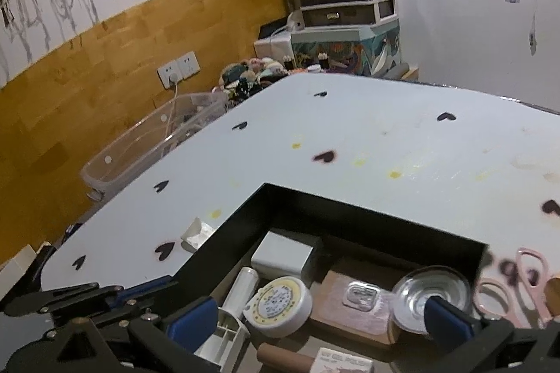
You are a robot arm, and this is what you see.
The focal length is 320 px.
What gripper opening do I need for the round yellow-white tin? 56 millimetres
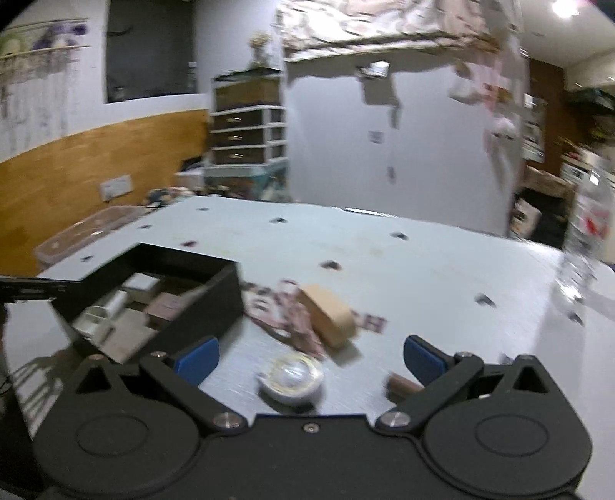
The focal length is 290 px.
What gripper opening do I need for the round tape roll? 51 millimetres
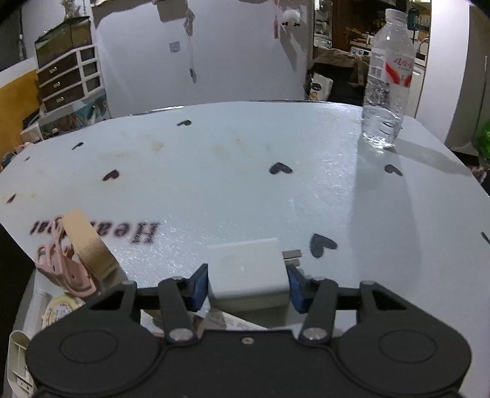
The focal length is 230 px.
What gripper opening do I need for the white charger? 44 millimetres
